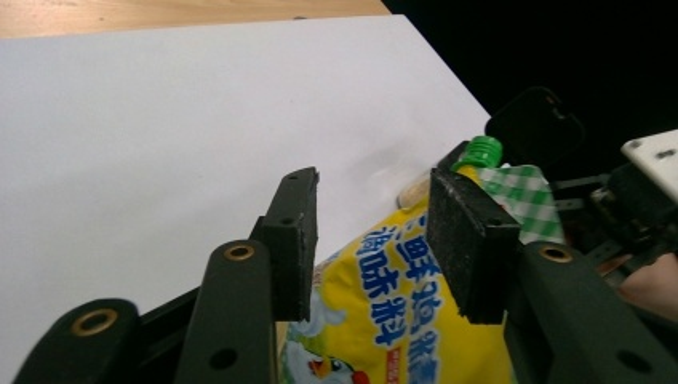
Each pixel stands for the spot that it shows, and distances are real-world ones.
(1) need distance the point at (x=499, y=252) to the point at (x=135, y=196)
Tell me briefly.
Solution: Close to 0.251 m.
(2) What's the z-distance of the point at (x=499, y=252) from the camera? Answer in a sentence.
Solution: That's 0.075 m.
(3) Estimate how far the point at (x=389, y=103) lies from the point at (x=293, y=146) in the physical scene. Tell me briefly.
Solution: approx 0.187 m
